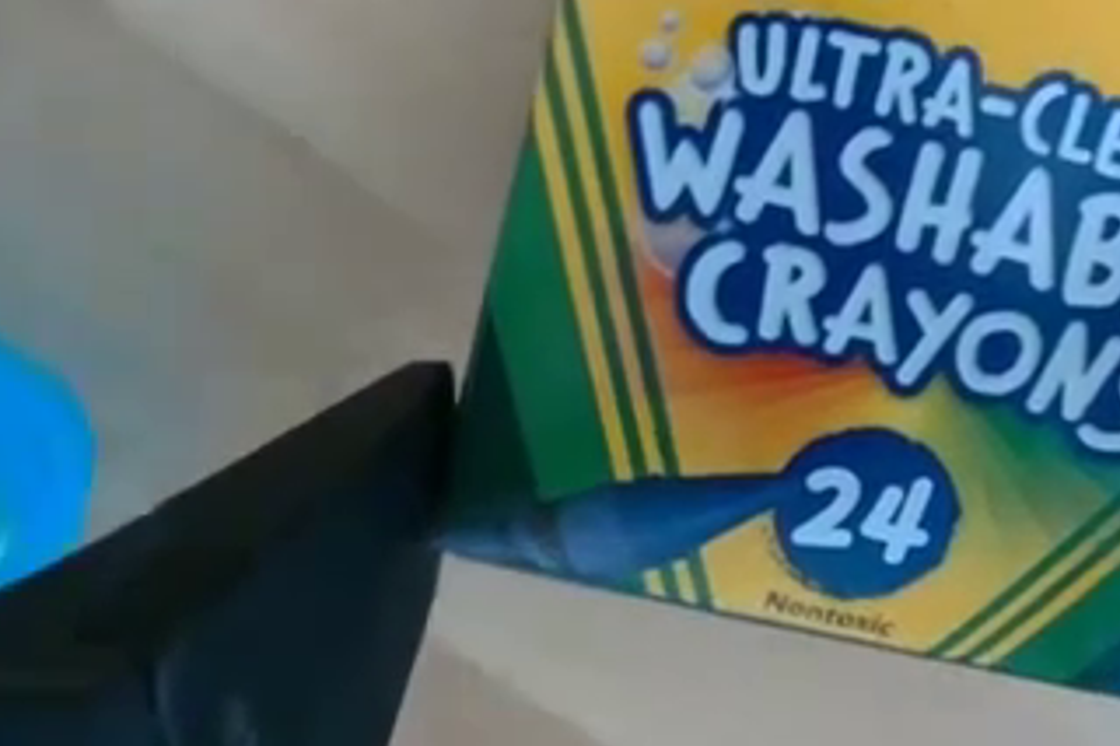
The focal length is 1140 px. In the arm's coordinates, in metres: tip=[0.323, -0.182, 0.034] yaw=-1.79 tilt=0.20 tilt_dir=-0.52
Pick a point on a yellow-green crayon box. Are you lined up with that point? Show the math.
Yellow-green crayon box: pixel (988, 190)
Where the gripper would land: (810, 412)
Error right in the picture ~ 0.011 m
Error up in the picture ~ 0.024 m
Picture right, in the arm's axes = (cos(yaw), sin(yaw)) = (cos(-1.79), sin(-1.79)) = (-0.217, -0.976)
Picture up, in the arm's axes = (-sin(yaw), cos(yaw)) = (0.976, -0.217)
Move = error right * picture right + error up * picture up = 0.011 * (-0.217, -0.976) + 0.024 * (0.976, -0.217) = (0.021, -0.016) m
Target = tip + move = (0.323, -0.182) + (0.021, -0.016) = (0.344, -0.198) m
Length of the move = sqrt(0.021**2 + (-0.016)**2) = 0.026 m
Lined up (within 0.02 m)? 0.026 >= 0.02, so no
